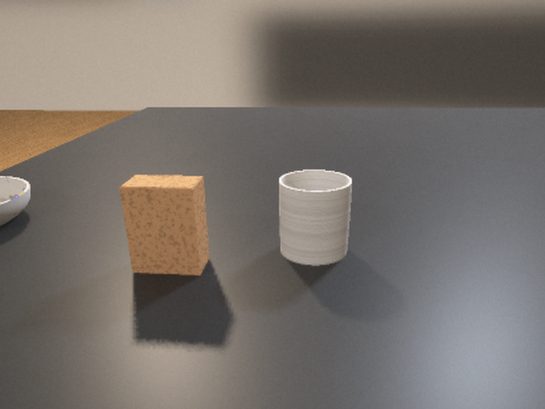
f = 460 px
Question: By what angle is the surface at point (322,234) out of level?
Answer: 89°

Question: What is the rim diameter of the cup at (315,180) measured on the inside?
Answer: 4.9 centimetres

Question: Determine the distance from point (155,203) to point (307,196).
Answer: 10.1 centimetres

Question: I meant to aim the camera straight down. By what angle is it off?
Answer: 70°

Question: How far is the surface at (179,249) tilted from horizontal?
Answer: 90°

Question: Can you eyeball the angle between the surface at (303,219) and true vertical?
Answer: 1°

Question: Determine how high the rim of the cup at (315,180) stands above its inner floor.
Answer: 4.9 centimetres

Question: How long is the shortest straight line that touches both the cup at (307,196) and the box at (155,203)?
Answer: 5.3 centimetres

